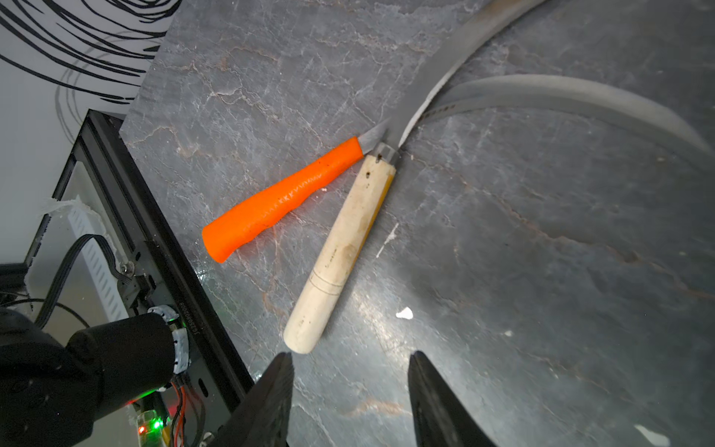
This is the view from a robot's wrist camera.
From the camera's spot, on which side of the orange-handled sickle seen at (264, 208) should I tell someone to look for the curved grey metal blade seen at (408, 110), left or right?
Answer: Right
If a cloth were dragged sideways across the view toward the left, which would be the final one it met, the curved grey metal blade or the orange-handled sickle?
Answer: The orange-handled sickle
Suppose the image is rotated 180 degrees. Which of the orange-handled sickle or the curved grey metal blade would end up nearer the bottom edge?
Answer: The curved grey metal blade
